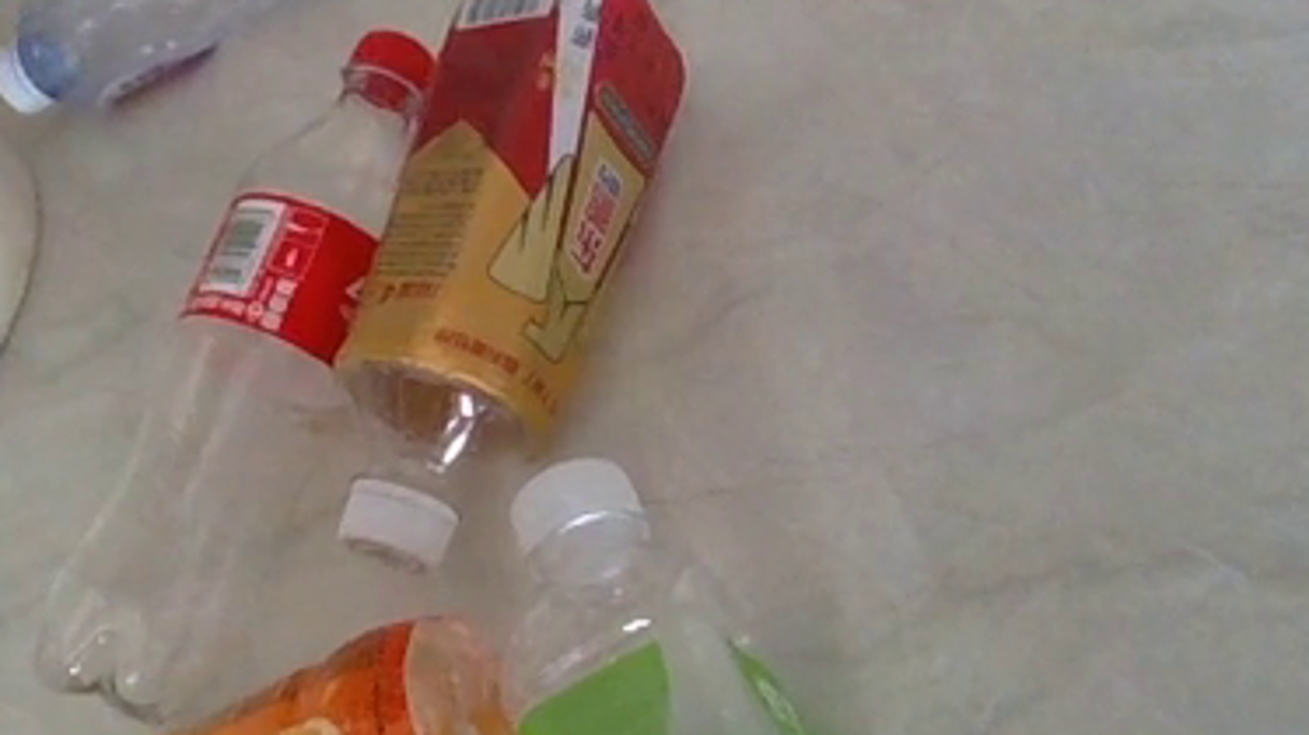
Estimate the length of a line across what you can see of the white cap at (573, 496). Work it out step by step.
Real size ≈ 3.1 cm
Edges: (512, 520), (627, 477)
Size in the image = √((627 - 512)² + (520 - 477)²) = 123 px
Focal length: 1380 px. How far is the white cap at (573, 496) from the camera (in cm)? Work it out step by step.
Distance = focal length × real size / size in the image = 1380 × 3.1 / 123 = 34.8 cm
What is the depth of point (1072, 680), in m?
0.30
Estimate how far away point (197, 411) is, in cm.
43.6
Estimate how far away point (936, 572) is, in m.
0.33
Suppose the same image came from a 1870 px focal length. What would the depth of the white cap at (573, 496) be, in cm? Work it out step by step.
Distance = focal length × real size / size in the image = 1870 × 3.1 / 123 = 47.1 cm
